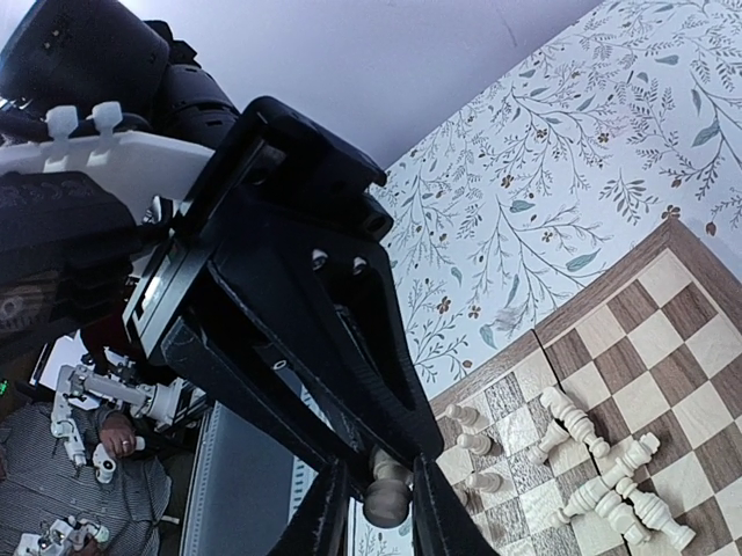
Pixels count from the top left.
1. Operator check: the pawn at pixel column 478, row 445 left or right of TCP?
Right.
2. How far must you still advance to be level with the pawn at pixel column 478, row 445, in millimetres?
Roughly 124 mm.
